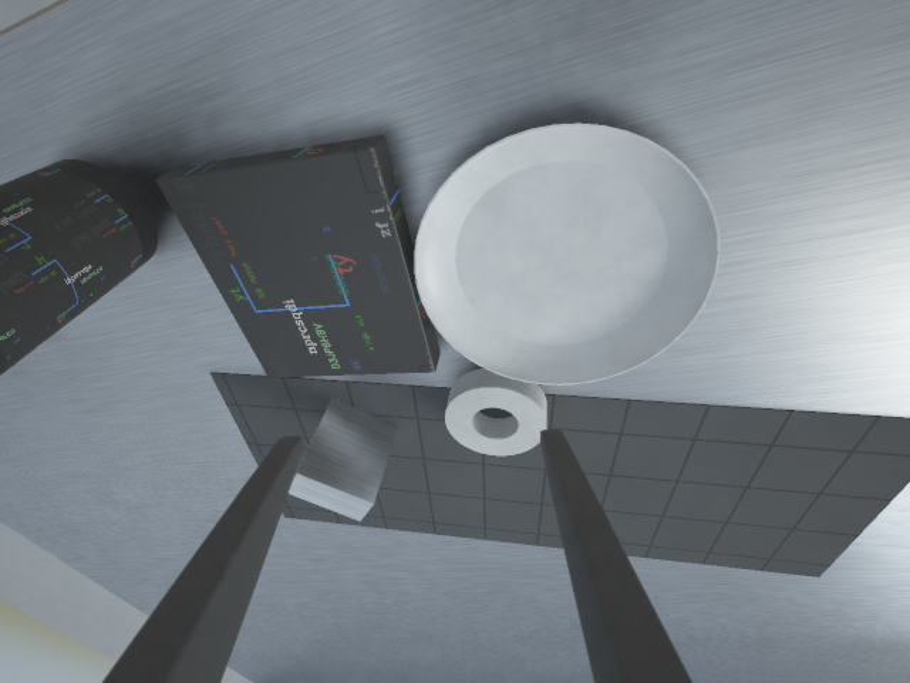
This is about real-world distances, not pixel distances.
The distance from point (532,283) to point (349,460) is 17.5 centimeters.
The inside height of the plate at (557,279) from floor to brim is 1.5 centimeters.
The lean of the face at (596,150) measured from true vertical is 63 degrees.
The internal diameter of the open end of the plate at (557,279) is 15.1 centimeters.
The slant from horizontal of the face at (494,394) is 2 degrees.
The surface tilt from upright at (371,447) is 0 degrees.
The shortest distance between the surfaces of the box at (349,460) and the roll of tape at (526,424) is 4.9 centimeters.
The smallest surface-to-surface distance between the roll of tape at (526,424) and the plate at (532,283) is 0.7 centimeters.
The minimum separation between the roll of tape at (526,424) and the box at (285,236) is 2.4 centimeters.
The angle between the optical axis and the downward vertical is 40 degrees.
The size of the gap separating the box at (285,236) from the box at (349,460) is 3.8 centimeters.
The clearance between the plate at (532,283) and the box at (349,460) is 10.6 centimeters.
